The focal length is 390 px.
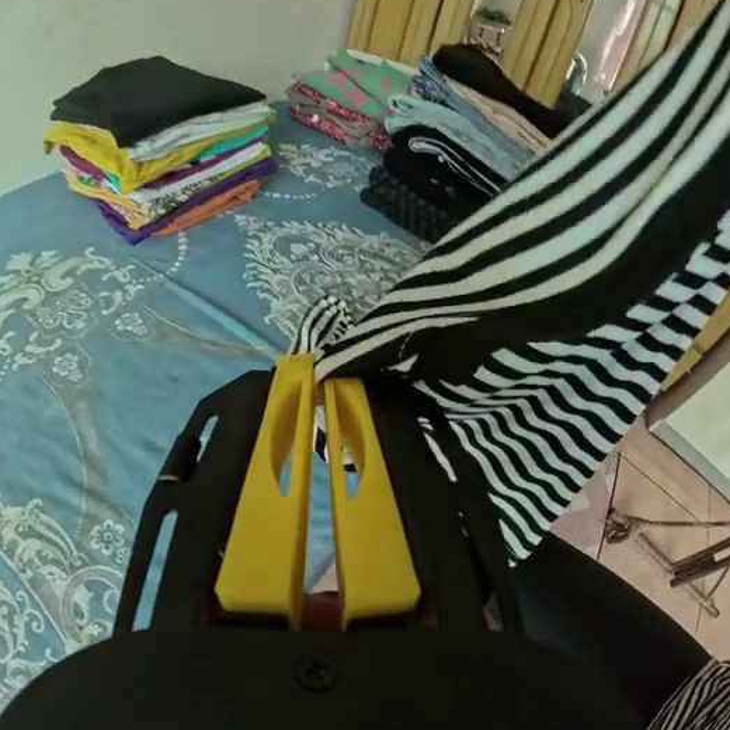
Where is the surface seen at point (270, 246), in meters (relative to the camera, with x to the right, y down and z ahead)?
(-0.187, -0.239, 0.755)

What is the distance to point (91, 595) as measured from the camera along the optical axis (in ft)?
1.045

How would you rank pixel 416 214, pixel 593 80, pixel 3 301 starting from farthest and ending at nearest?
pixel 593 80 > pixel 416 214 > pixel 3 301

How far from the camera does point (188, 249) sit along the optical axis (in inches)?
27.52

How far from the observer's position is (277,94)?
130.6cm

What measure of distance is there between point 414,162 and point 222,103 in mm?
446

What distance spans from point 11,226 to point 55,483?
641 mm

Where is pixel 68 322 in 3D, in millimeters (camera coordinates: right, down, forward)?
(-482, -74, 527)

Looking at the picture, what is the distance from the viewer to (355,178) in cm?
102.1

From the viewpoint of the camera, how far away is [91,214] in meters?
0.694

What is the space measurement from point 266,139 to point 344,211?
248 mm

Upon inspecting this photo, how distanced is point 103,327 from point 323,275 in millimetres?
405

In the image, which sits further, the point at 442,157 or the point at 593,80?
the point at 593,80

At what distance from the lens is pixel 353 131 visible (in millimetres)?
1129

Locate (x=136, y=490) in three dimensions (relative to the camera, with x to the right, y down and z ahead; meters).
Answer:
(-0.274, 0.153, 0.411)

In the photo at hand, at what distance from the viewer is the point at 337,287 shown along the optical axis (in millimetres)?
723

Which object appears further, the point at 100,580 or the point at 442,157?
the point at 442,157

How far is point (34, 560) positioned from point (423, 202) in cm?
97.2

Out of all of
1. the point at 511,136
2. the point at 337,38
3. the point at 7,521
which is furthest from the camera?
the point at 337,38

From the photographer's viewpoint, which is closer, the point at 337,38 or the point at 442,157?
the point at 442,157

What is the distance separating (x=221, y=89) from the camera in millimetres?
651

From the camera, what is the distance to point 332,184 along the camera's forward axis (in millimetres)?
974

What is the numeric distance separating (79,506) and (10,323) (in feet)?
1.219
